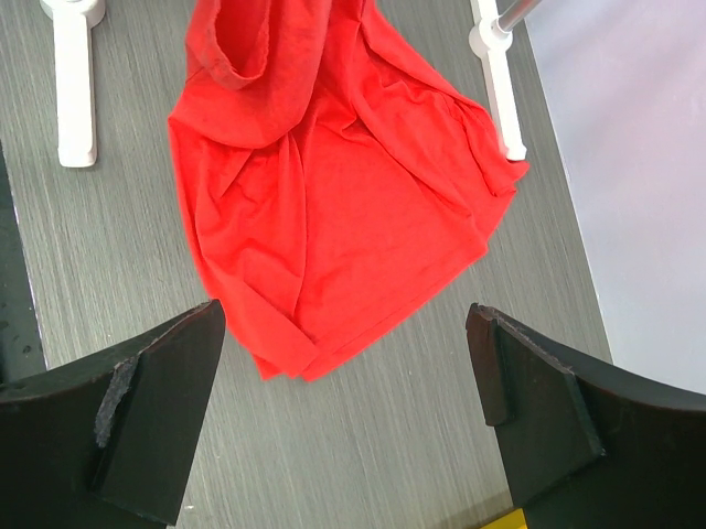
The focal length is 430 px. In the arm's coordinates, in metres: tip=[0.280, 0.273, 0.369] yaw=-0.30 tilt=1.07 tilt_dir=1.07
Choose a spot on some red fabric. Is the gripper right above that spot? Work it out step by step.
Red fabric: pixel (344, 182)
Spot straight below the gripper: (243, 328)
Error right in the image: about 0.114 m
Error up in the image: about 0.179 m
Image right, in the arm's axes = (cos(yaw), sin(yaw)) = (cos(-0.30), sin(-0.30)) = (0.955, -0.296)
Image up, in the arm's axes = (-sin(yaw), cos(yaw)) = (0.296, 0.955)
Move = error right * image right + error up * image up = 0.114 * (0.955, -0.296) + 0.179 * (0.296, 0.955) = (0.162, 0.137) m
Goal = tip + move = (0.280, 0.273) + (0.162, 0.137) = (0.442, 0.410) m
Distance to move = sqrt(0.162^2 + 0.137^2) = 0.212 m
Lined up (within 0.02 m)? 0.212 >= 0.02, so no
